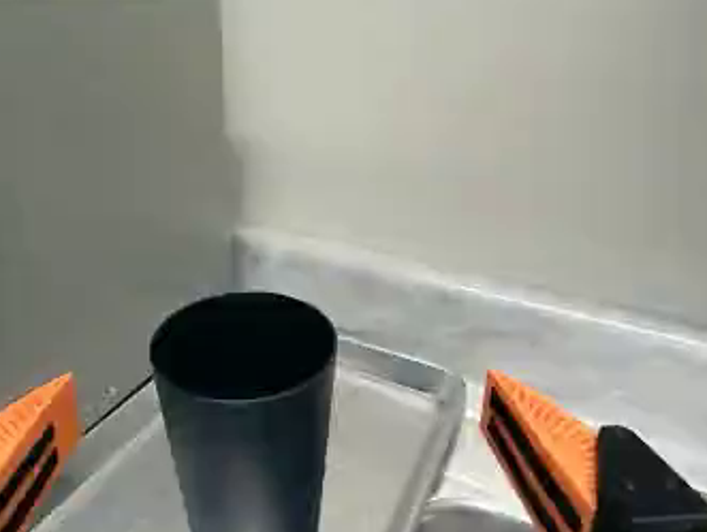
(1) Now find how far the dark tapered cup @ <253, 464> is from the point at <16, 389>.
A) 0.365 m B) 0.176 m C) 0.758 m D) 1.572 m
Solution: B
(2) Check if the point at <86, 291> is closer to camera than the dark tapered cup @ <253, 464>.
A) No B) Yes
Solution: A
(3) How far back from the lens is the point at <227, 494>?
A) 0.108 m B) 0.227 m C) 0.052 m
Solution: B
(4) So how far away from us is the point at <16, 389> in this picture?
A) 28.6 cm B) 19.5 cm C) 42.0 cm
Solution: A
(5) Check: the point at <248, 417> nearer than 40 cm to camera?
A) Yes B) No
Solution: A
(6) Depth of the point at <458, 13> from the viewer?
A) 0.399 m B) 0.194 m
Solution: A
